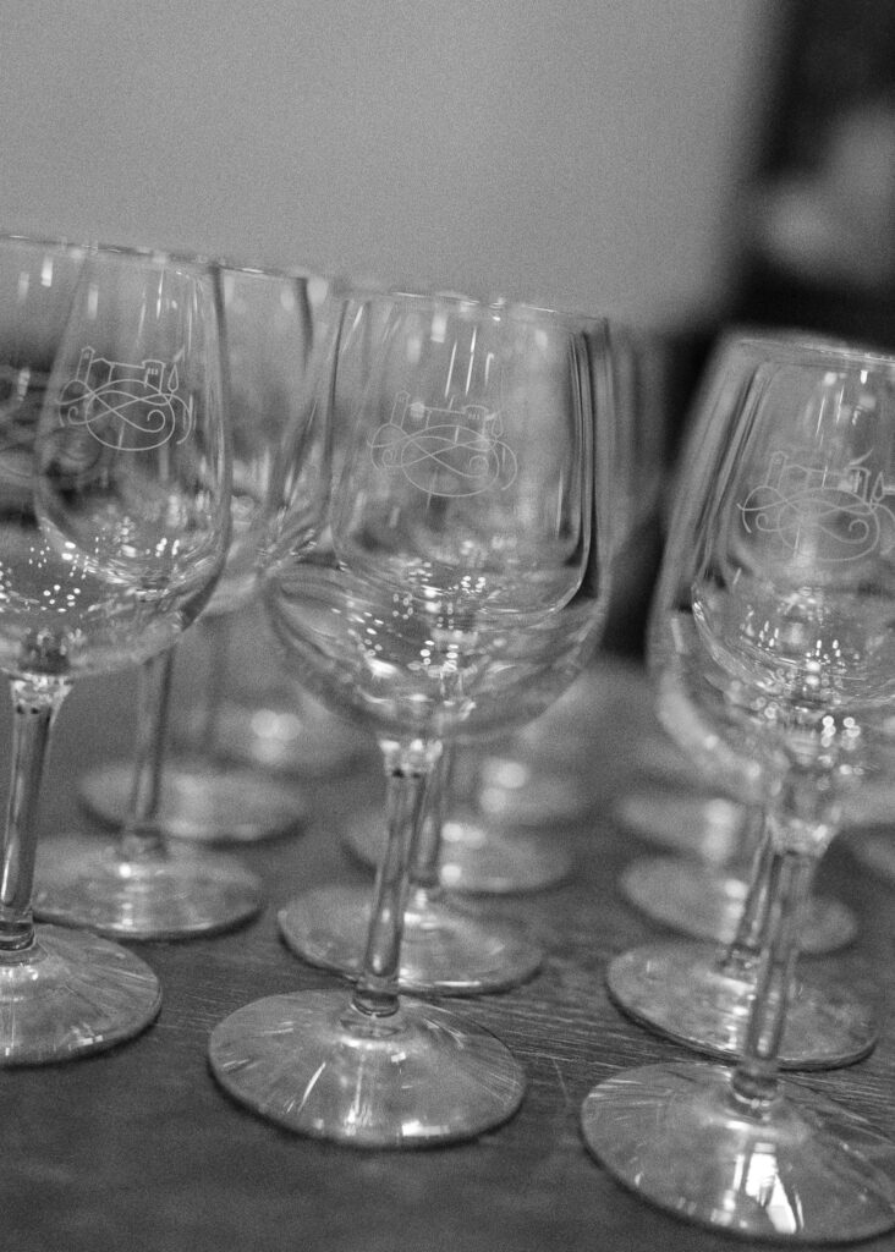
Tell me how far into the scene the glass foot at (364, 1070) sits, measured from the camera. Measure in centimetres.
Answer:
52.3 cm
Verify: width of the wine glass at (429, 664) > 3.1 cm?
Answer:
Yes
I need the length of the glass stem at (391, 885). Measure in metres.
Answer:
0.061 m
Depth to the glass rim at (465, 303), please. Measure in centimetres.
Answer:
51.7 cm
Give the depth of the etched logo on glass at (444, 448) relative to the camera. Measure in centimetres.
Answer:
51.0 cm
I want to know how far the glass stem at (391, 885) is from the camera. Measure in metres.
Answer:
0.539 m
